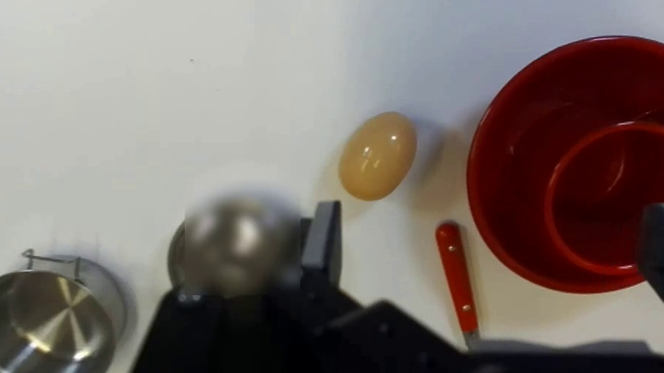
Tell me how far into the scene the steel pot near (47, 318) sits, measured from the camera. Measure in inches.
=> 16.0
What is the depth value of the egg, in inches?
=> 13.6
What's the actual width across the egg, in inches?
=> 1.7
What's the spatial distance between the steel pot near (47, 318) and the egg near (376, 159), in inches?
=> 11.0
